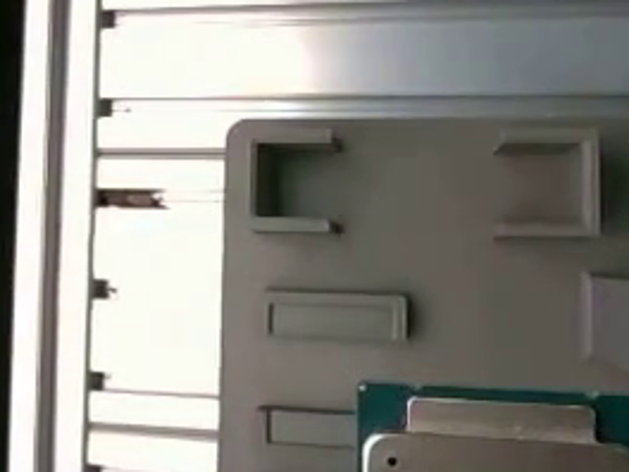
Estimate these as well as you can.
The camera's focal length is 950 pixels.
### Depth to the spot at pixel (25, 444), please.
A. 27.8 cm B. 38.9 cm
B

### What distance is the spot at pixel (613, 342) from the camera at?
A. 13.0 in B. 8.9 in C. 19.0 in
A

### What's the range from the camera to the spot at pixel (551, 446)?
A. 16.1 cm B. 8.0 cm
A

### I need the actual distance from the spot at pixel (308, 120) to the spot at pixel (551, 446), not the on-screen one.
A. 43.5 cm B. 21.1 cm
B

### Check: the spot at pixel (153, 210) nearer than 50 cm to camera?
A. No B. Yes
B

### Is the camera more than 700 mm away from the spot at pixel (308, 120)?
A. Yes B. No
B

